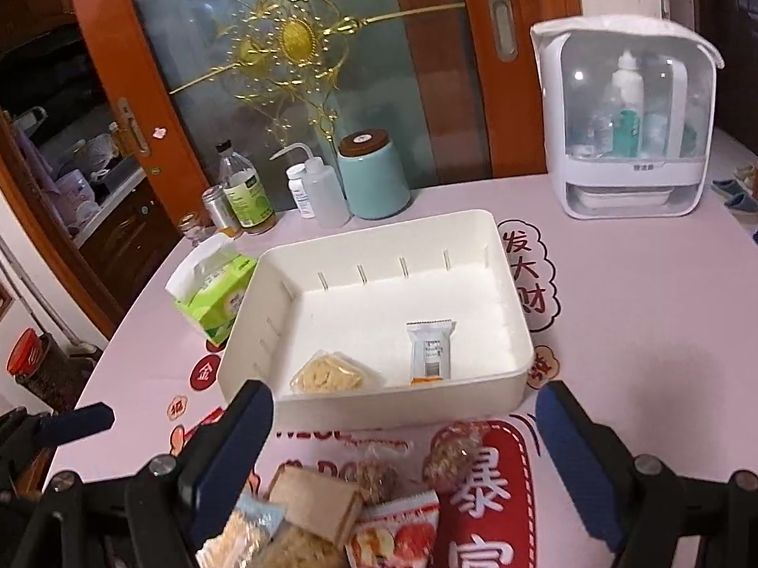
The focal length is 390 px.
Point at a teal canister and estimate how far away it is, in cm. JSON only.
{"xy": [372, 175], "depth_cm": 60.7}
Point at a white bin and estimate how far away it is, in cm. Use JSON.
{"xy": [344, 292], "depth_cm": 54.1}
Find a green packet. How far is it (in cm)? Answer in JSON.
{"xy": [217, 301], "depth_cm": 49.6}
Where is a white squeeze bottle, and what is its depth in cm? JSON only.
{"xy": [323, 189], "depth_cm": 63.2}
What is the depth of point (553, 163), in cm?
53.8
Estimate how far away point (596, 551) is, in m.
0.23
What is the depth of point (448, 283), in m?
0.51
